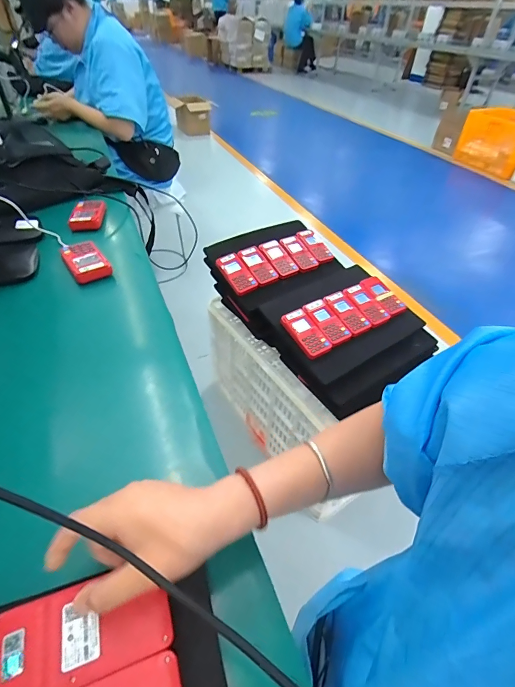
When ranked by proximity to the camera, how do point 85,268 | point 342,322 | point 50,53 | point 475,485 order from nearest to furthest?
1. point 475,485
2. point 85,268
3. point 342,322
4. point 50,53

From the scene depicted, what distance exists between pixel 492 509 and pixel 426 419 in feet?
0.24

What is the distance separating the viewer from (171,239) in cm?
183.0

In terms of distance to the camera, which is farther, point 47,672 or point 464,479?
point 47,672

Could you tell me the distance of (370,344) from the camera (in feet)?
2.71

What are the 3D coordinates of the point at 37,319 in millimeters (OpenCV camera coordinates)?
(-345, -37, 556)

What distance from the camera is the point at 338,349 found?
31.44 inches

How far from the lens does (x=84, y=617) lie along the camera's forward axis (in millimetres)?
263

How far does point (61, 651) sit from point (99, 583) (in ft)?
0.15

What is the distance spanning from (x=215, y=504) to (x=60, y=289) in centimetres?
50.2

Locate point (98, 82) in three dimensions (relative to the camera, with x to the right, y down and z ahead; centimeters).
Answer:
(-51.8, -85.2, 116.0)

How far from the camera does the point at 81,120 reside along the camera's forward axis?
1296 millimetres

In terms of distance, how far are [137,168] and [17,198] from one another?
0.77 metres

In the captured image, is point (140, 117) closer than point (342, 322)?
No

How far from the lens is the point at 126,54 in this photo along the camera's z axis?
1136 mm

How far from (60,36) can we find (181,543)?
4.875 feet

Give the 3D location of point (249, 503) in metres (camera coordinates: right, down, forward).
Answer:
(-0.007, 0.126, 0.280)

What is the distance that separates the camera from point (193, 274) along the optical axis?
182.8cm

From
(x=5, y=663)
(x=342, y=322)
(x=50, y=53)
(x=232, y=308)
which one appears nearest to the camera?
(x=5, y=663)

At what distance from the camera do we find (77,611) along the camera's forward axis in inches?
10.38

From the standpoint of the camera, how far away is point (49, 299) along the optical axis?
591 millimetres

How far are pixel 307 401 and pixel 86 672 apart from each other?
2.212 ft

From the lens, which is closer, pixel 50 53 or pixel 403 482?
pixel 403 482
